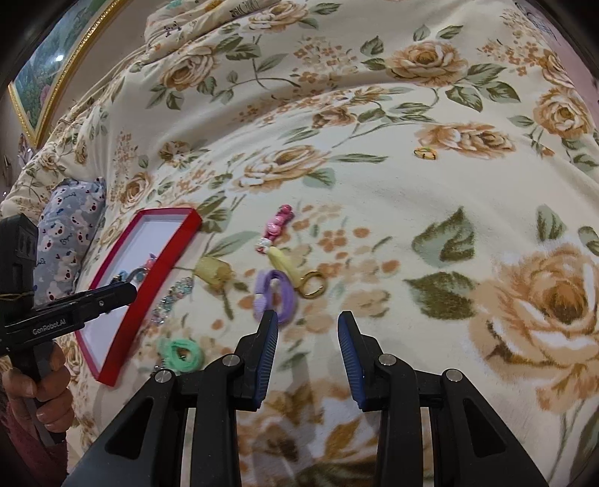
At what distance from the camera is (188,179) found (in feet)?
1.50

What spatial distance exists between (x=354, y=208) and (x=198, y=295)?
0.610 feet

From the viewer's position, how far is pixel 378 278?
166 millimetres

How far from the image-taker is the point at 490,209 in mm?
156

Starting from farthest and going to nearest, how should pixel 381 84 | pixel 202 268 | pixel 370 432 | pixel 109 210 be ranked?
pixel 109 210, pixel 381 84, pixel 202 268, pixel 370 432

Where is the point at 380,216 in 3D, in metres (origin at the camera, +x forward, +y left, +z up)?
(0.201, -0.071, 0.037)

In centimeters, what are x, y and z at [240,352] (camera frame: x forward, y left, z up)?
(8.3, 2.5, -3.8)

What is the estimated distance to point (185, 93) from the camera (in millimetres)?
430

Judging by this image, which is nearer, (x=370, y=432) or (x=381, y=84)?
(x=370, y=432)

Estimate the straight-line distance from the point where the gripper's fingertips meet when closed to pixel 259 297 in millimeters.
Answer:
58

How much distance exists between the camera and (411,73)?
13.15 inches

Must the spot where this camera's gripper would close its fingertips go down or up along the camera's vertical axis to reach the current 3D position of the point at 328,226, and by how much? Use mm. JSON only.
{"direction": "up", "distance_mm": 66}

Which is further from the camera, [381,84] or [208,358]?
[381,84]

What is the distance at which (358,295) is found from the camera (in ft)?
0.54

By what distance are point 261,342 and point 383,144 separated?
293mm

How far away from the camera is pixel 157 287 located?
0.26m

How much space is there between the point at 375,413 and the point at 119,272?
1.436 ft

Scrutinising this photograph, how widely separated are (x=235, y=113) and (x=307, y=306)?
20.19 inches

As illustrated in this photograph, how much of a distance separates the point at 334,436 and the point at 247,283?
15.4cm

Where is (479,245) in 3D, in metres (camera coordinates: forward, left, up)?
(0.145, -0.140, 0.009)

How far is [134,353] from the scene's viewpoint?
0.21 metres

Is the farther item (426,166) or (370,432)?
(426,166)

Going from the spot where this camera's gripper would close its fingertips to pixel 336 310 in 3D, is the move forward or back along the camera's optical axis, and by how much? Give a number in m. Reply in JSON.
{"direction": "forward", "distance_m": 0.034}

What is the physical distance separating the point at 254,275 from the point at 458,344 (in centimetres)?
18.2

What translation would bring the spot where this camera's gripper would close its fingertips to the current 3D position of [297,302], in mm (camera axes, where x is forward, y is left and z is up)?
(51, 7, 1)

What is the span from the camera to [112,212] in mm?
585

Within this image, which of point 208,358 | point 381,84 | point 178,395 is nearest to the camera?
point 178,395
